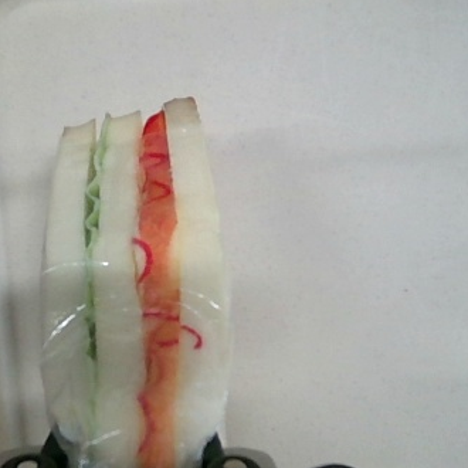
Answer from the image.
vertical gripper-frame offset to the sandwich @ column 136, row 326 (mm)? up: 40
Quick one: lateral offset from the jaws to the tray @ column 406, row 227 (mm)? right: 105
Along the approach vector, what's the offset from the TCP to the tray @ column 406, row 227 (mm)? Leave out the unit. 72
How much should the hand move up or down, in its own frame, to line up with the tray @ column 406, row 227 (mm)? up: 50
